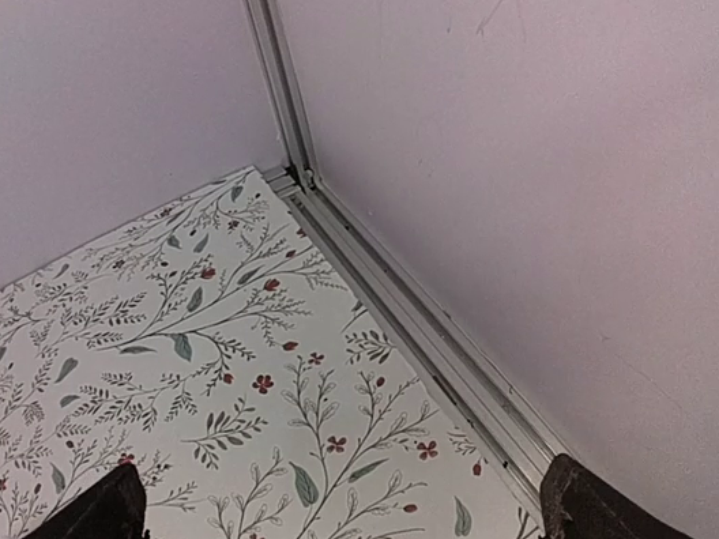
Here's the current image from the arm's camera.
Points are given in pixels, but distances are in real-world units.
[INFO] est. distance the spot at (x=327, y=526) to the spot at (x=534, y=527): 13 centimeters.
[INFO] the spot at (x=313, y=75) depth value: 45 centimeters.
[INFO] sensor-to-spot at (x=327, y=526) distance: 26 centimeters.
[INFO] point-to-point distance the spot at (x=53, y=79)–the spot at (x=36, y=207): 16 centimeters.
